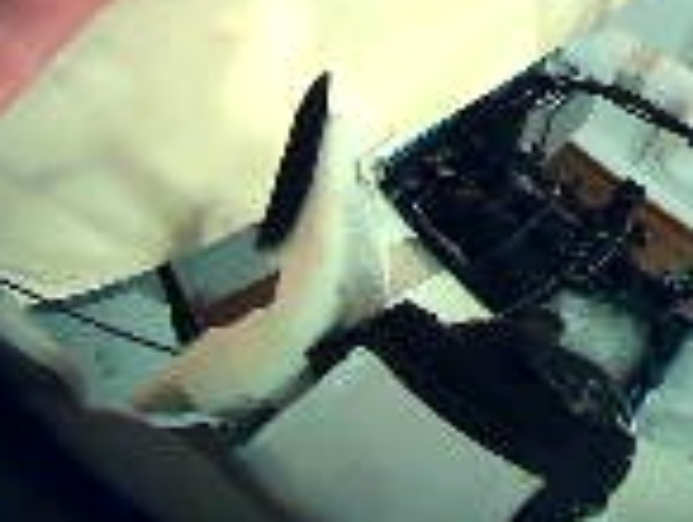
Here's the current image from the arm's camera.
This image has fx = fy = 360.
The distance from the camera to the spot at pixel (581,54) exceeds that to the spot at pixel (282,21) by 23 cm.
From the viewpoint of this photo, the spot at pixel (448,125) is 49 cm away.
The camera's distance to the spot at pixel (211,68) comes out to 20 cm.
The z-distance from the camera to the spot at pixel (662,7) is 73 cm.
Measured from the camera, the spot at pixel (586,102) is 129 cm away.
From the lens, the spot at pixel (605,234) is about 38 cm away.
